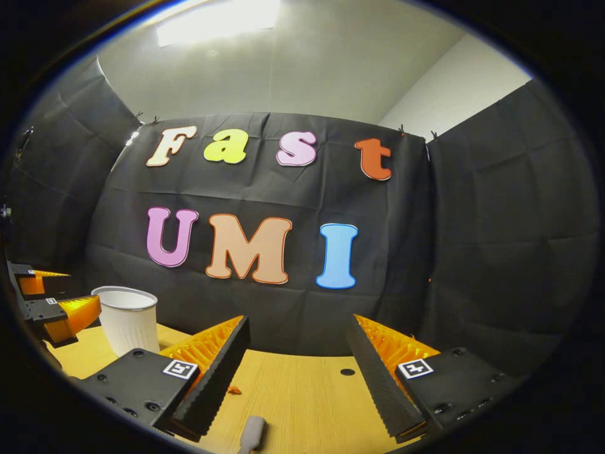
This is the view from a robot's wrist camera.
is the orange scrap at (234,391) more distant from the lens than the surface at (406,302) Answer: no
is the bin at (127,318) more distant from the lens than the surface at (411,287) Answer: no
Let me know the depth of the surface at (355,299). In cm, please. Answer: 68.1
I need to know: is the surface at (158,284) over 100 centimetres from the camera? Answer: no
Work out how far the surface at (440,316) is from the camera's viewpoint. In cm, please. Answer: 60.5
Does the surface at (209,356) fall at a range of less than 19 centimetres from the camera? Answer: yes
